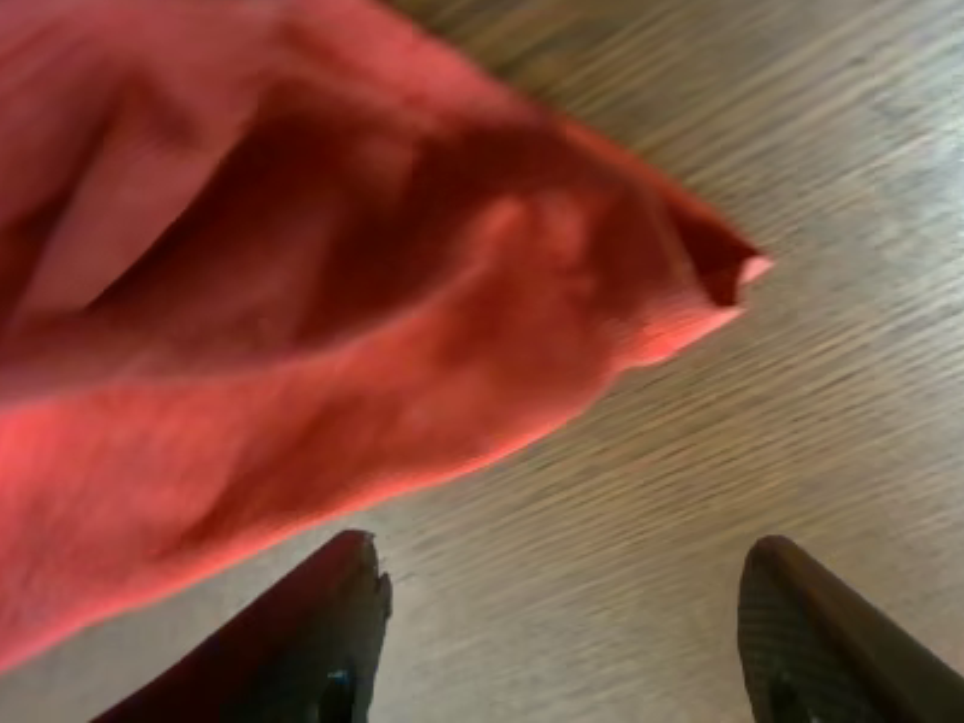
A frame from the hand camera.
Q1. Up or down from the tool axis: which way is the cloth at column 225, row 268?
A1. up

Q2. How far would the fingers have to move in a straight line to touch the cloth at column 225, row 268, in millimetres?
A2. 59 millimetres

